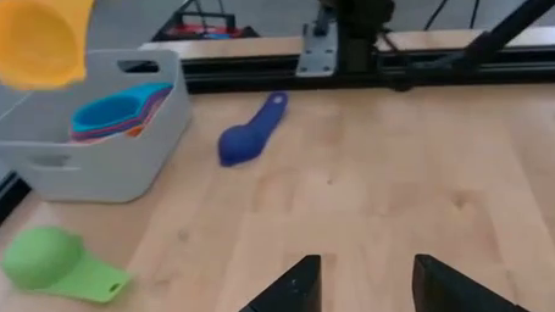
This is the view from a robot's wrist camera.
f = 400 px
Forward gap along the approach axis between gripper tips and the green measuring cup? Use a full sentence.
Counting only the direction the gripper points, the green measuring cup is ahead of the jaw tips by 20.3 cm.

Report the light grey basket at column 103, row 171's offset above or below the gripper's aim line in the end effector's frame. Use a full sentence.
The up/down move of the end effector in its own frame that lines it up with the light grey basket at column 103, row 171 is 3.8 cm down.

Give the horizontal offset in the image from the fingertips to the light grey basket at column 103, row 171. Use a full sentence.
The side offset from the fingertips to the light grey basket works out to 23.1 cm to the left.

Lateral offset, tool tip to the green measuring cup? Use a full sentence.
The TCP must translate sideways to align with the green measuring cup, by 25.2 cm to the left.

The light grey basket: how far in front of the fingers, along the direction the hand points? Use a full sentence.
Counting only the direction the gripper points, the light grey basket is ahead of the jaw tips by 27.3 cm.

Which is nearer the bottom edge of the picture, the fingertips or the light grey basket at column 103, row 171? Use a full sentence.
The fingertips are nearer the bottom of the picture than the light grey basket at column 103, row 171.

